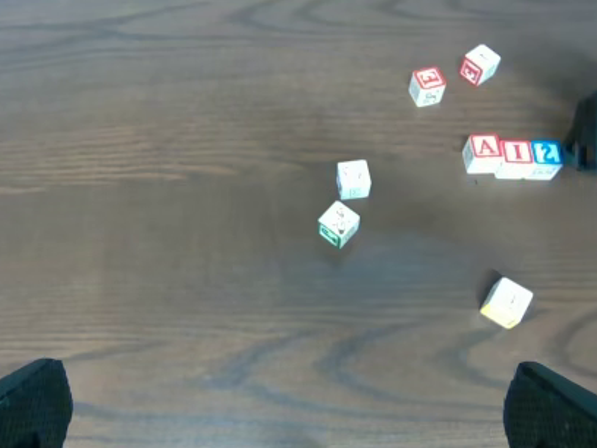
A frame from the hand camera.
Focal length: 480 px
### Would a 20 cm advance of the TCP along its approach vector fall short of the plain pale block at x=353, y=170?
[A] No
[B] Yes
[B] Yes

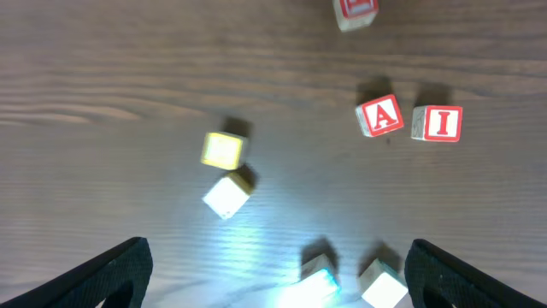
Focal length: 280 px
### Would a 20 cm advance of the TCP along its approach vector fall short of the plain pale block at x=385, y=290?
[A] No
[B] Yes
[A] No

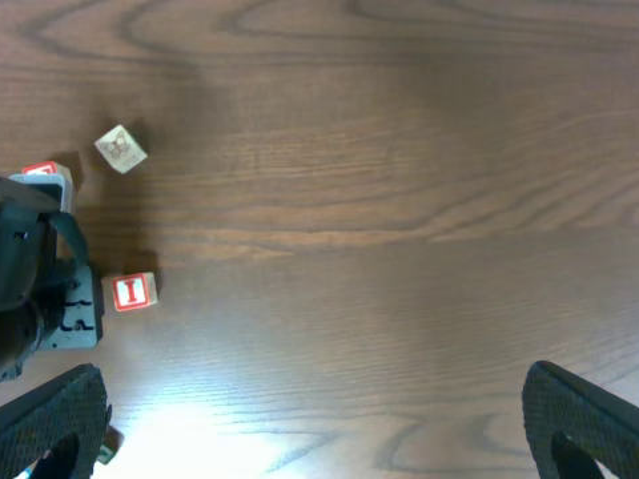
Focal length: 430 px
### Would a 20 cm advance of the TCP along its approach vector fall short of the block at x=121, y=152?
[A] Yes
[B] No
[A] Yes

